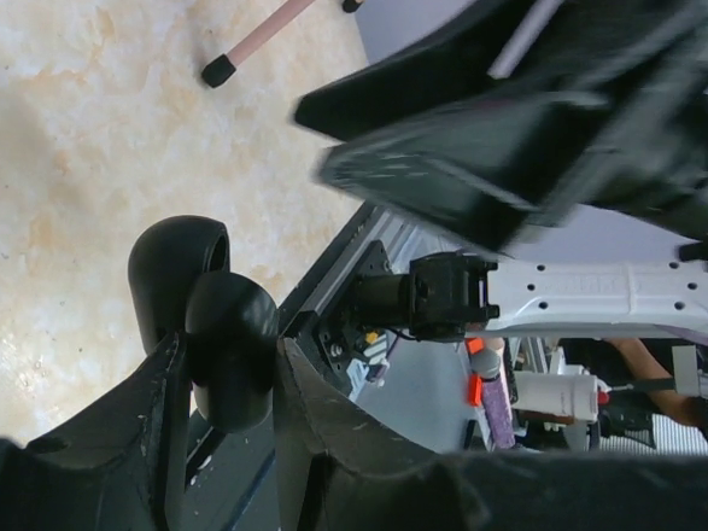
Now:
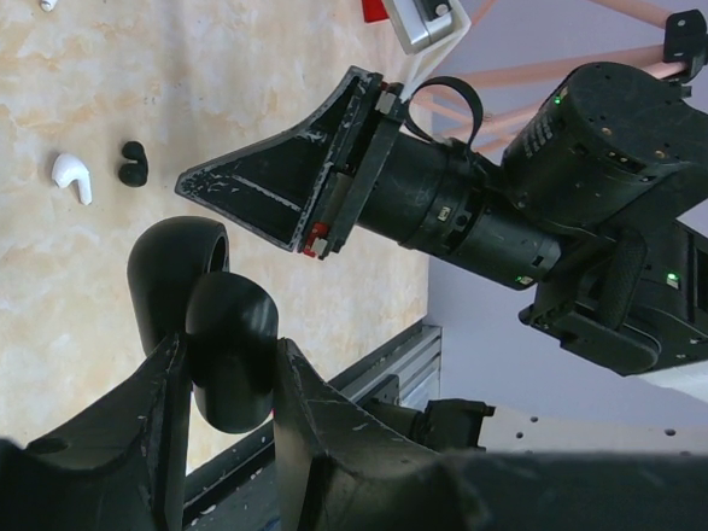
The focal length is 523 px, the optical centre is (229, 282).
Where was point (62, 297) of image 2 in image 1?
out of view
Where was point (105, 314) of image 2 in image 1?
out of view
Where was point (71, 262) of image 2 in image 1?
out of view
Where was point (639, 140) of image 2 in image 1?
moved
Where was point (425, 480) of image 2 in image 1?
on the gripper
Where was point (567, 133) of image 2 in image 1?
moved
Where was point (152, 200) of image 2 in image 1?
out of view
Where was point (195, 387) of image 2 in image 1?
on the gripper
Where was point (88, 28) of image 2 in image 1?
out of view
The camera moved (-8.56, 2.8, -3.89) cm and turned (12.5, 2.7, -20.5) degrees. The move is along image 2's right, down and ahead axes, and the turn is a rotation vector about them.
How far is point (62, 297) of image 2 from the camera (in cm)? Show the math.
Match in image 1: out of view, so can't triangulate
Depth ≈ 28.9 cm
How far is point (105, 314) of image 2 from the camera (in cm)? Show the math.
Match in image 1: out of view, so can't triangulate
Depth ≈ 31.5 cm
